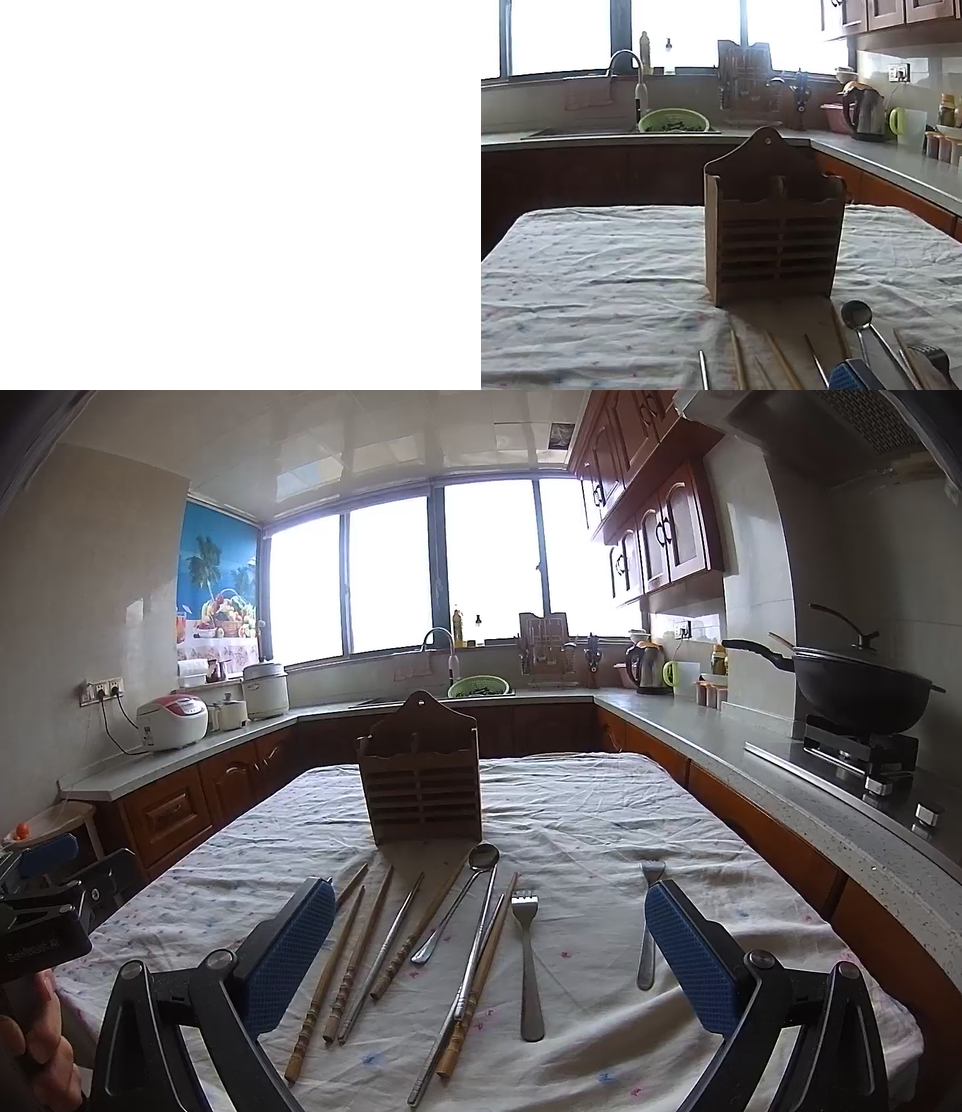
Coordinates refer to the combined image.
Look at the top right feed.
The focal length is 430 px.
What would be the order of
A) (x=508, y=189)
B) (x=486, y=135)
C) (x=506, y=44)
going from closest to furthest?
(x=508, y=189) → (x=486, y=135) → (x=506, y=44)

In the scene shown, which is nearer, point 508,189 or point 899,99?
point 508,189

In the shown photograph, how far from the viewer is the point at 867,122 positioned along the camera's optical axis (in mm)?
1738

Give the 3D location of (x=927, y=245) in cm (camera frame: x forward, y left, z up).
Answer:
(65.7, -35.0, -7.5)

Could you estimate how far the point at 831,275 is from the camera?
0.48 metres

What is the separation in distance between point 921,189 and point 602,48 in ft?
6.11

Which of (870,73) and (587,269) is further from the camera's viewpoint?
(870,73)

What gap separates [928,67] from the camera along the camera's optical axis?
1.66m

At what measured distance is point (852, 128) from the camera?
1761 mm

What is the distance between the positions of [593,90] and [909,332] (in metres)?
1.95

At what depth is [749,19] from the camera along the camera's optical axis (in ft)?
7.44

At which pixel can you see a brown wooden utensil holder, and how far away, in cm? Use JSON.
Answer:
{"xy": [773, 220], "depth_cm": 44.1}

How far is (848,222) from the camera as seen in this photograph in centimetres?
76.5

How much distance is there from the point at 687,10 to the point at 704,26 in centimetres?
13.3

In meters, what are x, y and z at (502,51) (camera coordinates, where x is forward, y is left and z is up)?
(2.078, 1.191, 0.842)

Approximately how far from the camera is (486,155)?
1.49 meters

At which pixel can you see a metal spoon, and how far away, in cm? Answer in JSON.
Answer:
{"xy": [857, 315], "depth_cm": 41.6}

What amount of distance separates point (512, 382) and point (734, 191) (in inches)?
12.01

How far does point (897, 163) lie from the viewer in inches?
45.91
